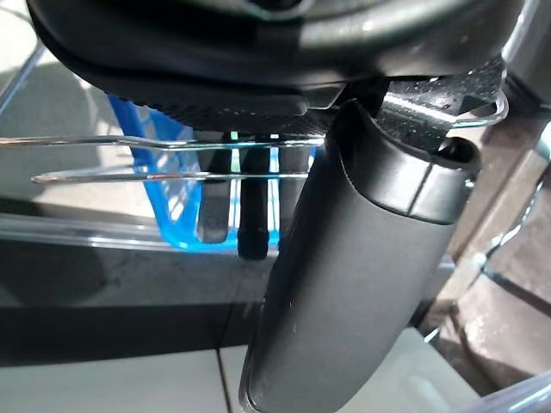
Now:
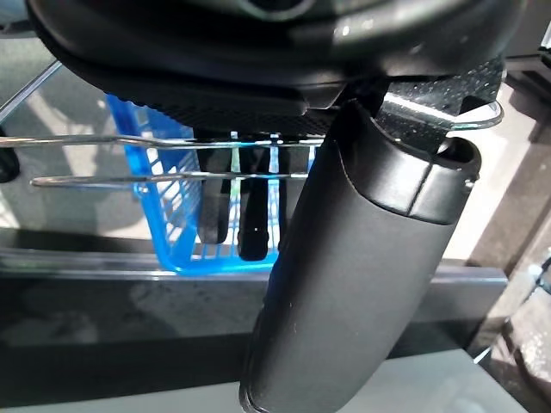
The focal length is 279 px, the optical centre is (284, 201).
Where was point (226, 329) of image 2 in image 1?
[198, 299]
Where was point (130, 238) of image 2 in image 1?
[108, 212]
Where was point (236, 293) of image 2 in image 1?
[209, 266]
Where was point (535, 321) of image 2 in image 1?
[478, 304]
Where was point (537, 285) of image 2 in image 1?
[481, 271]
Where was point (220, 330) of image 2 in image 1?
[193, 300]
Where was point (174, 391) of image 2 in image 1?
[146, 356]
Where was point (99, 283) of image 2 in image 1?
[78, 249]
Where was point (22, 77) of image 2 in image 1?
out of view
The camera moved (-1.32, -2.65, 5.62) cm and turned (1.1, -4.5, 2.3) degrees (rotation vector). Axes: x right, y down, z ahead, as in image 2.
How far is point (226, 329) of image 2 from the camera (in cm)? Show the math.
Match in image 1: (198, 299)
Lens distortion: small
Without the rotation = (198, 299) rotated by (-1.1, 4.5, -2.3) degrees = (225, 306)
Disparity in y = 306 − 329 = -23 px
Pixels from centre = 306 − 201 = 105 px
Depth = (focal length × move down − pixels from centre × move ahead) ÷ disparity = (279 × (-2.65) − 105 × 5.62) ÷ (-23) = (-739.35 − 590.1) ÷ (-23) = -1329.45 ÷ (-23) = 57.8 cm
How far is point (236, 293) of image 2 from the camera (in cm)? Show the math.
Match in image 1: (209, 266)
Lens distortion: small
Without the rotation = (209, 266) rotated by (-1.1, 4.5, -2.3) degrees = (234, 273)
Disparity in y = 273 − 293 = -20 px
Pixels from centre = 273 − 201 = 72 px
Depth = (focal length × move down − pixels from centre × move ahead) ÷ disparity = (279 × (-2.65) − 72 × 5.62) ÷ (-20) = (-739.35 − 404.64) ÷ (-20) = -1143.99 ÷ (-20) = 57.2 cm
